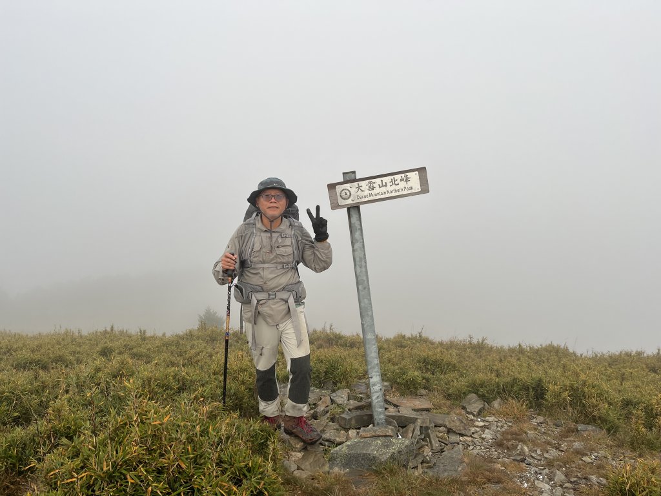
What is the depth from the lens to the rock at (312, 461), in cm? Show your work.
Edges: (296, 462), (328, 462)
True span across the line of sight ≈ 37.1 cm
Span in pixels = 328 - 296 = 32 px
Focal length ≈ 400 px
Distance from the camera = focal length * true span / span in pixels = 400 * 37.1 / 32 = 463.8 cm
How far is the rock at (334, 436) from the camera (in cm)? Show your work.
Edges: (321, 437), (347, 438)
True span across the line of sight ≈ 34.9 cm
Span in pixels = sqrt((347 - 321)^2 + (438 - 437)^2) = 26 px
Distance from the camera = focal length * true span / span in pixels = 400 * 34.9 / 26 = 536.9 cm
